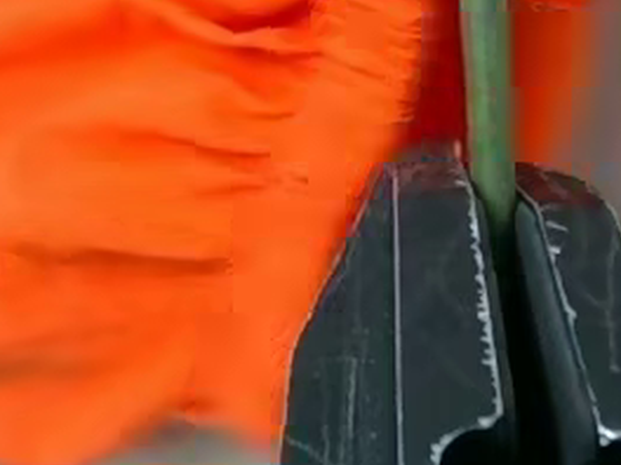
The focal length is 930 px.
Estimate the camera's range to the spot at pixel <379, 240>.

Approximately 71 millimetres.

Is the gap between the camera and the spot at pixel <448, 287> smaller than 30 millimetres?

Nope.

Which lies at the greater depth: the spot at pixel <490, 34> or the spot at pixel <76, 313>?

The spot at pixel <76, 313> lies farther out.

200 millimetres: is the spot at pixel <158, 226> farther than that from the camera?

Nope.

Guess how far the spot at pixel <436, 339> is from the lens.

63 millimetres.

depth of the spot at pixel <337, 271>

Maybe 73 millimetres.

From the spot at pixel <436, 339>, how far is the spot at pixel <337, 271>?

12 millimetres

